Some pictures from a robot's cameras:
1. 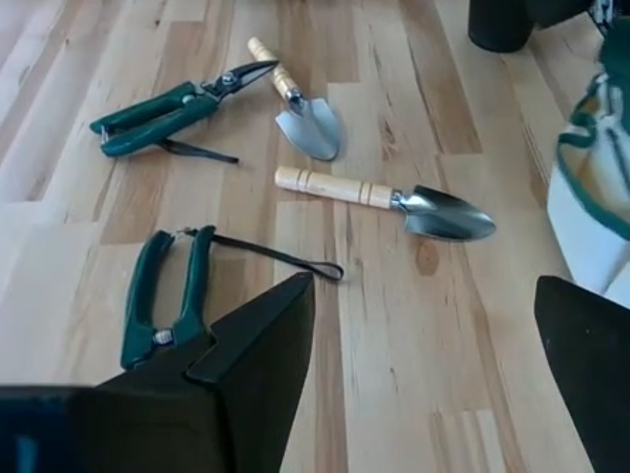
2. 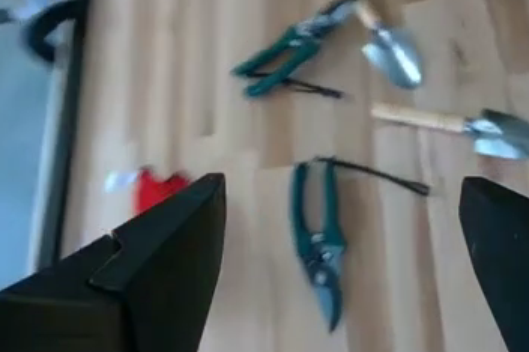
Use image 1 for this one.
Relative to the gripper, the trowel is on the right.
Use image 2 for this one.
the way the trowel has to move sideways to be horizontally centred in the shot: left.
